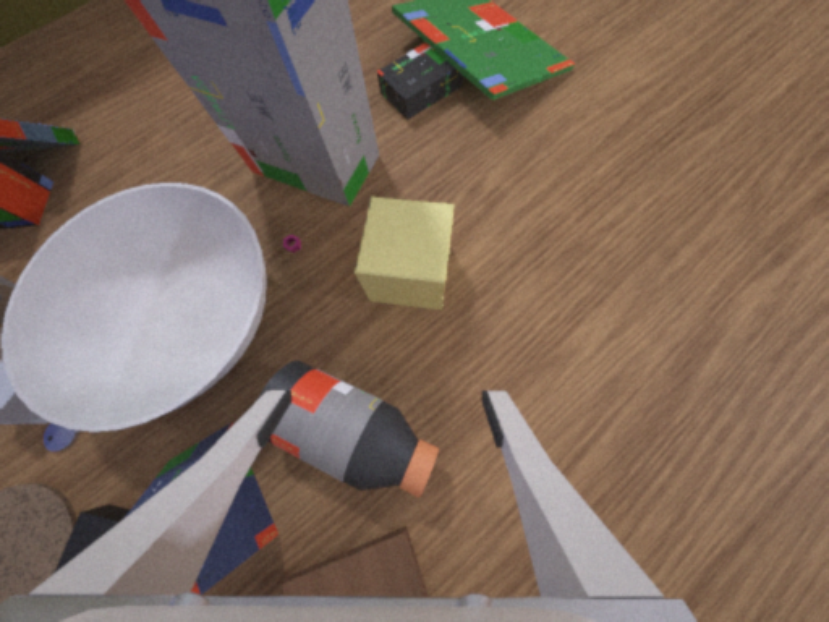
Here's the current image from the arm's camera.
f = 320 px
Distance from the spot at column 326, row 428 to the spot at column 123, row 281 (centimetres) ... 22.1
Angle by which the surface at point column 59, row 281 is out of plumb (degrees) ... 26
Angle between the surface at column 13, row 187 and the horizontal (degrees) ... 90
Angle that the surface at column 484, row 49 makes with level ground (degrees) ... 13
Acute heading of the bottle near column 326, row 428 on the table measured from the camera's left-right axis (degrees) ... 24
